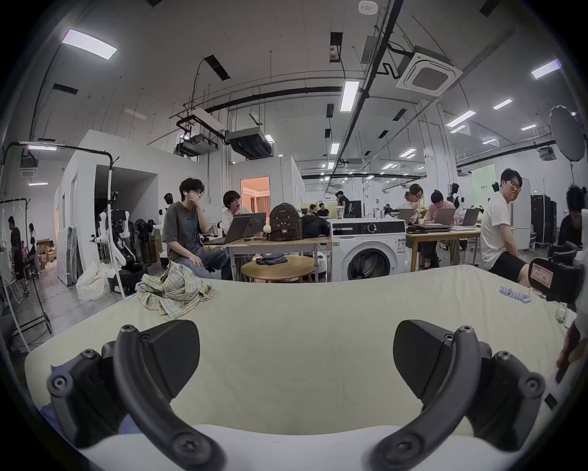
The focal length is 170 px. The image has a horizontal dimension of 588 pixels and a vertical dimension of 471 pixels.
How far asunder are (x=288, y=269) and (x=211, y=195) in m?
5.194

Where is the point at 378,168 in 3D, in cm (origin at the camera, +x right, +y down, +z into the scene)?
(402.7, -323.3, 728.7)

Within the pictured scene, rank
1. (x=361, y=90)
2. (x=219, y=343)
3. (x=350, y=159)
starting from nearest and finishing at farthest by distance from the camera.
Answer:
(x=219, y=343), (x=361, y=90), (x=350, y=159)

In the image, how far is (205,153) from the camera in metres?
5.305

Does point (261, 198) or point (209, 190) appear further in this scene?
point (261, 198)

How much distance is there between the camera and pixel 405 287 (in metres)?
0.677

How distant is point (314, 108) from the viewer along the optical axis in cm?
537.9

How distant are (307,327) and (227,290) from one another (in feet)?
1.553

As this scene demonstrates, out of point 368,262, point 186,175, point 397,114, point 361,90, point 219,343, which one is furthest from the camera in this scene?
point 397,114

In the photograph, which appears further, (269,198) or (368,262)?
(269,198)

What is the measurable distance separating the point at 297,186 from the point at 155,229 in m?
5.134

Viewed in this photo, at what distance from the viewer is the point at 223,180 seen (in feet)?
18.505

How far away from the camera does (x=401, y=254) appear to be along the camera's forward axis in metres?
1.176

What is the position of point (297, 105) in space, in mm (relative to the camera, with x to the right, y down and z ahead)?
(127, -4762, 5190)

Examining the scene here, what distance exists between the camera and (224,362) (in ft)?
1.087

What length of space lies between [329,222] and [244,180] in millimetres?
5614

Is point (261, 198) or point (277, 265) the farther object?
point (261, 198)

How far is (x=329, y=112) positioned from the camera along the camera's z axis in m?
5.692

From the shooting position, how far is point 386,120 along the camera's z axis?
5.864 meters

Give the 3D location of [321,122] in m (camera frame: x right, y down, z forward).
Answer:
(1.117, -4.704, 6.173)

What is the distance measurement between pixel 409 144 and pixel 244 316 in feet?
27.209

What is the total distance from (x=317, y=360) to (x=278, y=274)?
1126mm

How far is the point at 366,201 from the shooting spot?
7064 millimetres
